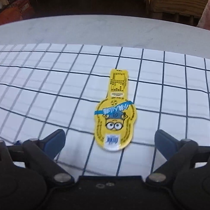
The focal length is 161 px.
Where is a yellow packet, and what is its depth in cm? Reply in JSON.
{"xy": [115, 119], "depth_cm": 19.2}
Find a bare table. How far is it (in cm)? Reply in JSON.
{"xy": [92, 31], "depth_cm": 31.9}
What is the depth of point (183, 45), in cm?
27.3
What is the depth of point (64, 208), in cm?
4.0
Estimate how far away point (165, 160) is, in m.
0.166
